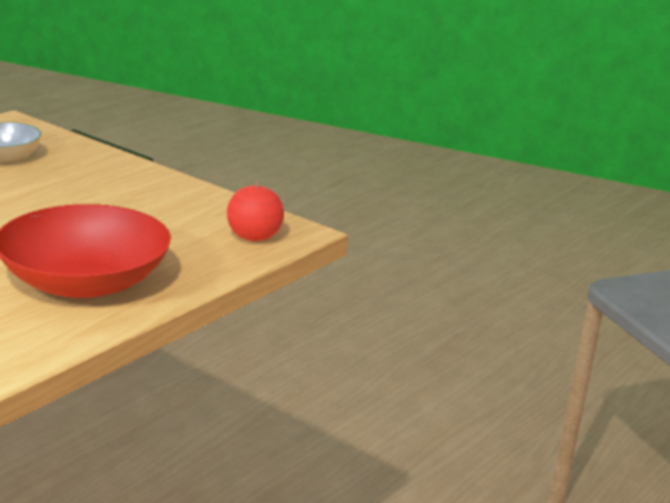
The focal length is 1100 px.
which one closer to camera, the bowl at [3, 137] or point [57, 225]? point [57, 225]
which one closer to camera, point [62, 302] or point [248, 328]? point [62, 302]
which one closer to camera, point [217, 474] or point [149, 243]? point [149, 243]
